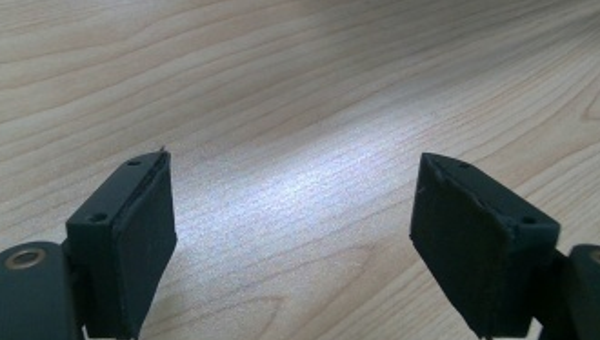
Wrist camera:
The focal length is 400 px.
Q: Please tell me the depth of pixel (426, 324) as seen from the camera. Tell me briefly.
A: That's 0.135 m.
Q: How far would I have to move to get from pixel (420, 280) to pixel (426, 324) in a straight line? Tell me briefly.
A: Best guess: 0.015 m.
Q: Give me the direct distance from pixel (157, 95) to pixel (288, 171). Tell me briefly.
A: Around 0.059 m, point to point.
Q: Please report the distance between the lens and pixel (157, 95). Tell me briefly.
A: Roughly 0.151 m.
